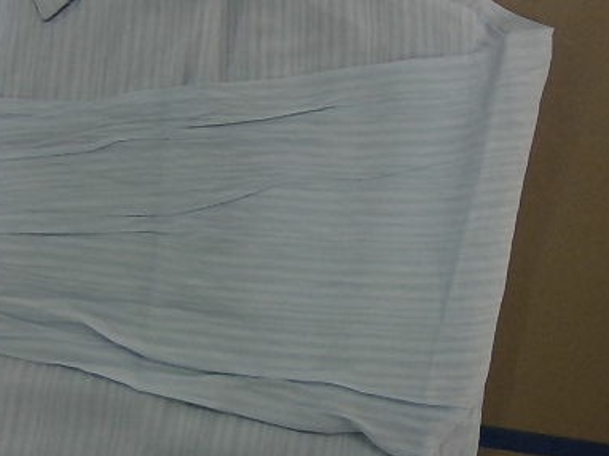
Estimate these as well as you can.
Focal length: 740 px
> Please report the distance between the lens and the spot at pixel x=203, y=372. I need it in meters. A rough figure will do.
0.34 meters
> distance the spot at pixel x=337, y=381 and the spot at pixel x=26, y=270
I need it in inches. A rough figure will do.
6 inches
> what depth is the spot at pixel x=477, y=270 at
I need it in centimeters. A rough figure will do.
33 centimeters
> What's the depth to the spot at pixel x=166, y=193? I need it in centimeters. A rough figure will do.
34 centimeters
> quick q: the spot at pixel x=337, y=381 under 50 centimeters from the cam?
yes
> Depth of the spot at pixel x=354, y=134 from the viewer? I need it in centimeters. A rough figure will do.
34 centimeters
